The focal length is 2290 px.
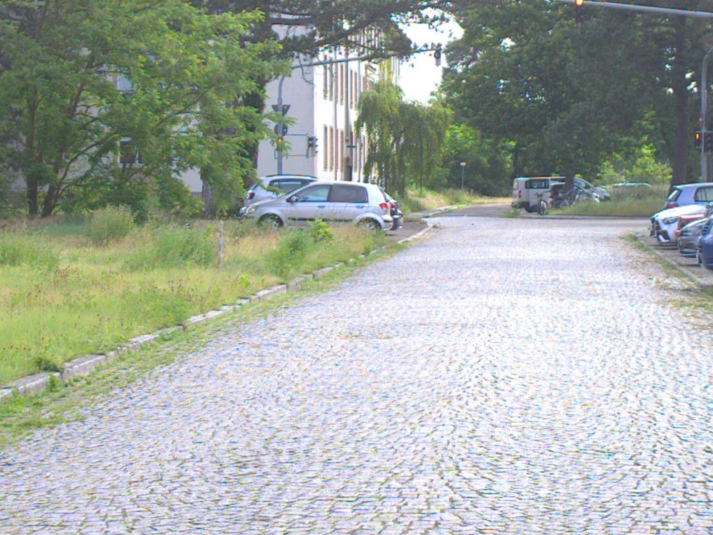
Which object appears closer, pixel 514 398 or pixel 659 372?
pixel 514 398

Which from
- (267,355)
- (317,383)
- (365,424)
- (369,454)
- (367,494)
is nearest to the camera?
(367,494)

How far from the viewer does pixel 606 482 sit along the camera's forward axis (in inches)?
442

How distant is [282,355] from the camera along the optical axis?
20260 millimetres

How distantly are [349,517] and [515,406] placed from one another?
486 centimetres

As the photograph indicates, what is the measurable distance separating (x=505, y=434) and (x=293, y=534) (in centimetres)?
366

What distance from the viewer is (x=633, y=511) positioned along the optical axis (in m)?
10.2

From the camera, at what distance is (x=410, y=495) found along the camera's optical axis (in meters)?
10.6

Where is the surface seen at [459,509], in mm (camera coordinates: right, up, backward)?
(454, -1064, -10169)

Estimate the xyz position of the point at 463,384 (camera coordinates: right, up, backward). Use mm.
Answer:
(766, -831, -16425)

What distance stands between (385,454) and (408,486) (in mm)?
1479

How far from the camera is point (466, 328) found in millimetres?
22946

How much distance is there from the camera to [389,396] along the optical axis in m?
15.9

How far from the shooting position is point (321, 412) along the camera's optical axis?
49.0ft

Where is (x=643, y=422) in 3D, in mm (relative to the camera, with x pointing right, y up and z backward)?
(1717, -919, -13820)

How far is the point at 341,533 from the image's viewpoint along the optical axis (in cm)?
957

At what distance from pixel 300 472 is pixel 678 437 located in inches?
98.9

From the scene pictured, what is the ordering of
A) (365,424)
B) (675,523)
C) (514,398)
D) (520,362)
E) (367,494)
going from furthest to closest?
(520,362) > (514,398) > (365,424) > (367,494) > (675,523)

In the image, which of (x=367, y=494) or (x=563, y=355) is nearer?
(x=367, y=494)

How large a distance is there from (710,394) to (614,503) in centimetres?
581

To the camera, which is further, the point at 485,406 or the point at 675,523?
the point at 485,406

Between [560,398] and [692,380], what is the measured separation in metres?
2.17

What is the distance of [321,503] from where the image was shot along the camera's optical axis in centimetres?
1056
